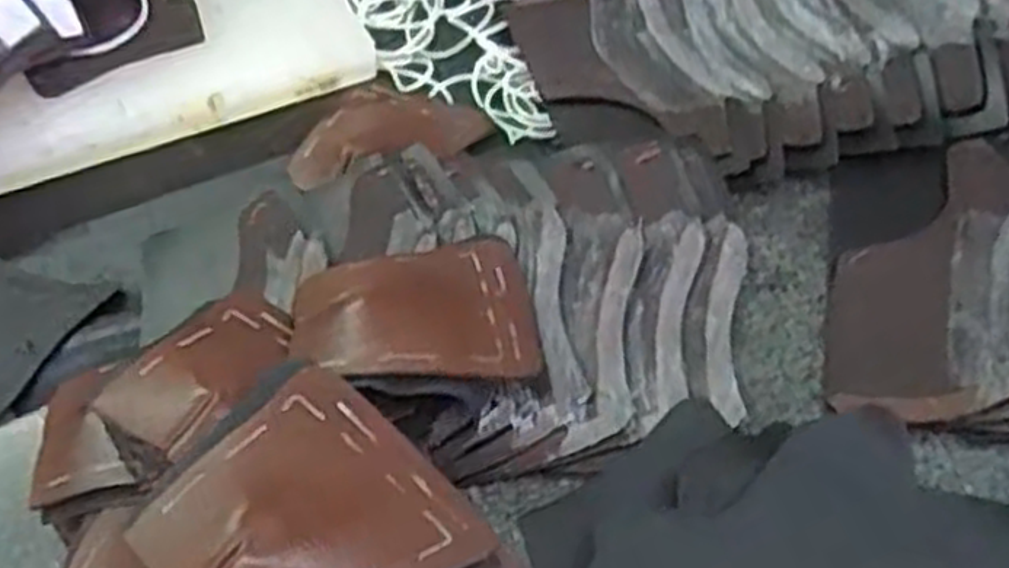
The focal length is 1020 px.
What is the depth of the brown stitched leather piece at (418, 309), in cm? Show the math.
Opposite edges: (292, 309), (534, 309)
Actual size ≈ 8.4 cm
Apparent size = 534 − 292 = 242 px
Distance = focal length × actual size ÷ apparent size = 1020 × 8.4 ÷ 242 = 35.4 cm
